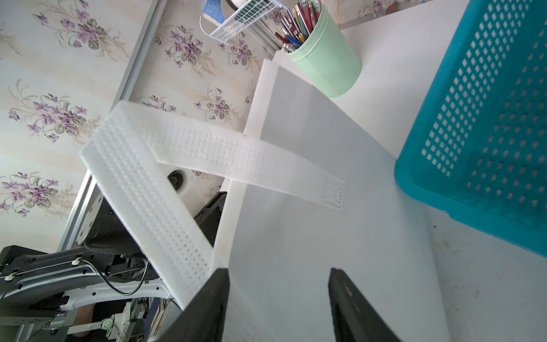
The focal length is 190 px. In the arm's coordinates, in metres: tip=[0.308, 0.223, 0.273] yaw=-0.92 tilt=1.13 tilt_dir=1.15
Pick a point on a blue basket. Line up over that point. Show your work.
Blue basket: at (471, 164)
Going straight down, the gripper lands at: (363, 276)
Error right in the image ≈ 0.096 m
Error up in the image ≈ 0.124 m
Image right, in the arm's axes = (cos(yaw), sin(yaw)) = (cos(-0.92), sin(-0.92)) = (0.606, -0.796)
Image up, in the arm's axes = (-sin(yaw), cos(yaw)) = (0.796, 0.606)
Move = error right × image right + error up × image up = 0.096 × (0.606, -0.796) + 0.124 × (0.796, 0.606) = (0.157, -0.001) m
New position = tip + move = (0.308, 0.223) + (0.157, -0.001) = (0.465, 0.222) m
Distance to move = √(0.157² + (-0.001)²) = 0.157 m
Already lined up (within 0.02 m)? 0.157 ≥ 0.02, so no
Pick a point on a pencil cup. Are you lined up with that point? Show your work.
Pencil cup: at (325, 58)
Going straight down, the gripper lands at: (363, 276)
Error right in the image ≈ -0.038 m
Error up in the image ≈ 0.357 m
Image right, in the arm's axes = (cos(yaw), sin(yaw)) = (cos(-0.92), sin(-0.92)) = (0.606, -0.796)
Image up, in the arm's axes = (-sin(yaw), cos(yaw)) = (0.796, 0.606)
Move = error right × image right + error up × image up = -0.038 × (0.606, -0.796) + 0.357 × (0.796, 0.606) = (0.261, 0.247) m
New position = tip + move = (0.308, 0.223) + (0.261, 0.247) = (0.569, 0.470) m
Distance to move = √(0.261² + 0.247²) = 0.359 m
Lined up (within 0.02 m)? 0.359 ≥ 0.02, so no
